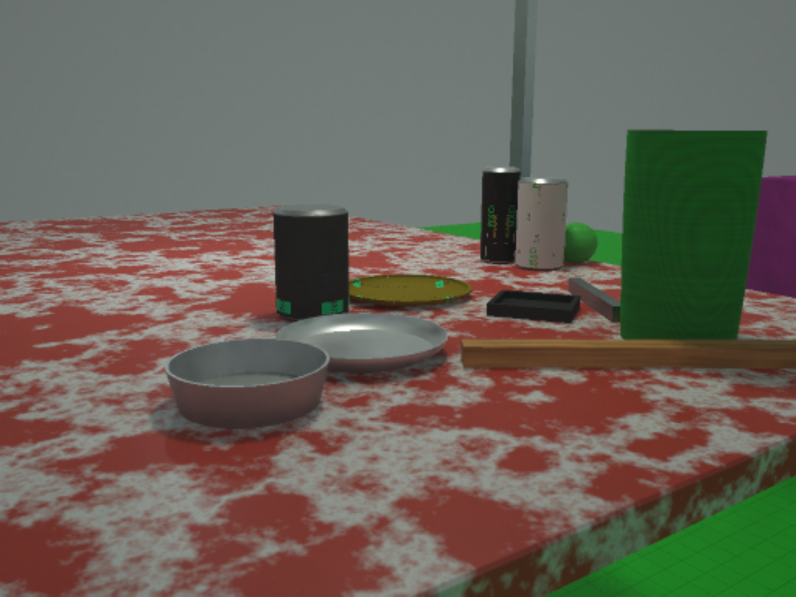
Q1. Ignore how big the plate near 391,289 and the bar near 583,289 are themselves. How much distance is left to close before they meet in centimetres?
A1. 11.7

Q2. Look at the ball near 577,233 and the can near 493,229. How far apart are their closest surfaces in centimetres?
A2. 5.3

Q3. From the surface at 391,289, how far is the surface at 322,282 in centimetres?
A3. 16.4

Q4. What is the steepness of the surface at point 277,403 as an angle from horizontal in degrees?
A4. 77

